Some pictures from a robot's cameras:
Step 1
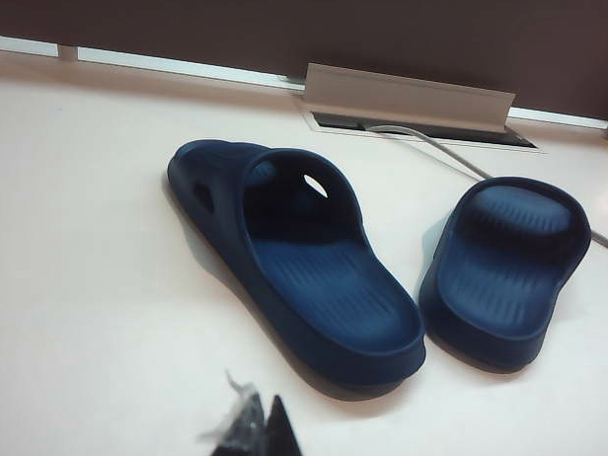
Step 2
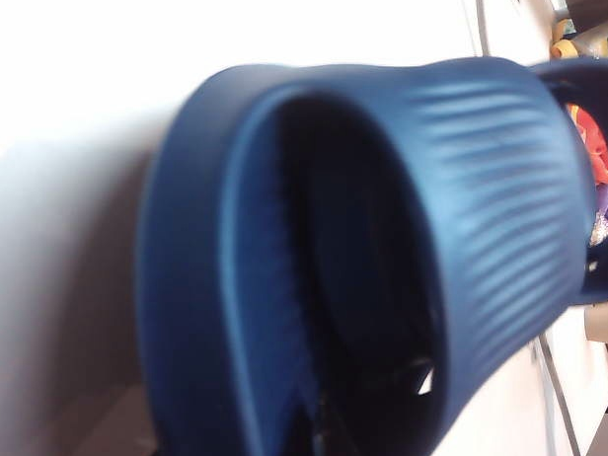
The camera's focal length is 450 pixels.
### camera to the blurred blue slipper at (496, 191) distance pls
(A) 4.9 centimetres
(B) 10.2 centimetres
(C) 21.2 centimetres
B

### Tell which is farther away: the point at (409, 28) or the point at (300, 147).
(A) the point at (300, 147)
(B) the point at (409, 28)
B

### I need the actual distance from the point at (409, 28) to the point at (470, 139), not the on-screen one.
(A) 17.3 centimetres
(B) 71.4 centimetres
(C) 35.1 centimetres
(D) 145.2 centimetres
A

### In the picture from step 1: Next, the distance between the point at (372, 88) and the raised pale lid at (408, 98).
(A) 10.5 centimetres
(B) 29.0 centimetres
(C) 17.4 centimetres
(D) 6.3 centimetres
D

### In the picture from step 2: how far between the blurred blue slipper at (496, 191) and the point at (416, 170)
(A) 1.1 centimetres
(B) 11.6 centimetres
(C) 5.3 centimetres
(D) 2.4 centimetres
D

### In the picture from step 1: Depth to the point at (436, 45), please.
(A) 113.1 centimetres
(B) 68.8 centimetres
B

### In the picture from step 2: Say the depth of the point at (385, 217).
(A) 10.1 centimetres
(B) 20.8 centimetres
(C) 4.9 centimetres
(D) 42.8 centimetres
A

